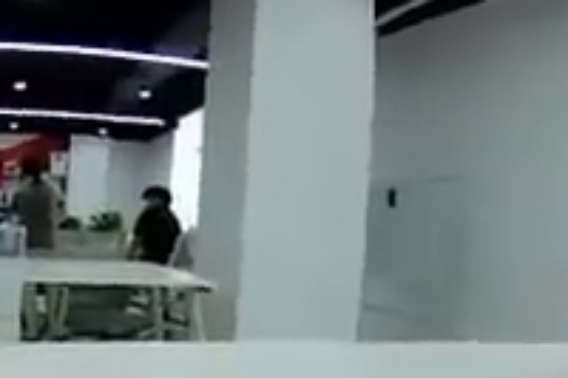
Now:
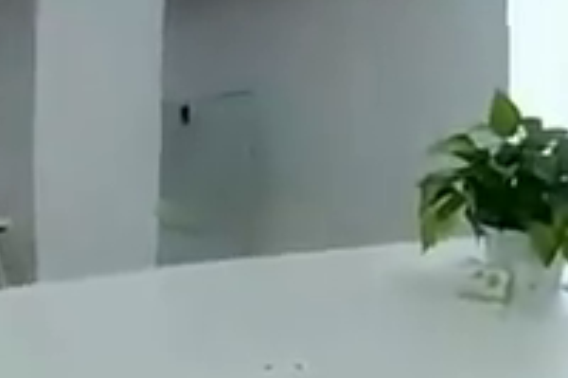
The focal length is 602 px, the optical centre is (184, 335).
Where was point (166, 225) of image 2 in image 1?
[367, 305]
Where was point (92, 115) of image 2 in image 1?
[300, 189]
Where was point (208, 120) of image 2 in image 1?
[413, 205]
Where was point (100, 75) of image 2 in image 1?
[310, 151]
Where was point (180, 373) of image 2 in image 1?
out of view
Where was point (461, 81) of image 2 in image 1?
out of view
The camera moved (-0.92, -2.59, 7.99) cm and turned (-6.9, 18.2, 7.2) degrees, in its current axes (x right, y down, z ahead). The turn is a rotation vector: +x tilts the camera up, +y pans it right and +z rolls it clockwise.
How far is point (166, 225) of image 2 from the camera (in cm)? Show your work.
In image 1: (367, 305)
Lens distortion: small
Without the rotation = (367, 305) rotated by (6.9, -18.2, -7.2) degrees = (162, 224)
Disparity in x = 162 − 166 = -4 px, too small to triangulate
Depth by eye ≈ 388.6 cm
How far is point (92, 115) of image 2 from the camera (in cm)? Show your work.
In image 1: (300, 189)
Lens distortion: too large to triangulate
Depth by eye ≈ 265.2 cm
